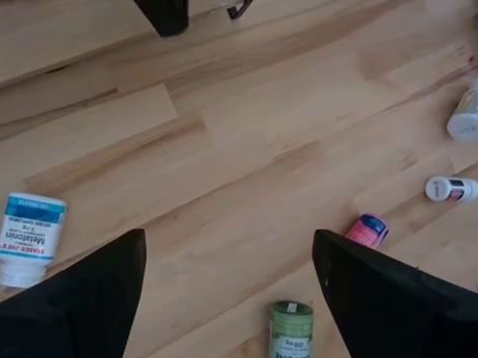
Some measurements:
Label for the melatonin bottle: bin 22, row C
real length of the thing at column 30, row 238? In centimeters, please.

8.5 centimetres

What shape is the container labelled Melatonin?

Roughly a cylinder

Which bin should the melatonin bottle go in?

The melatonin bottle should go in bin 22.

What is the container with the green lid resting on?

It is on a wooden surface.

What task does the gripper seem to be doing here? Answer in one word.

Picking

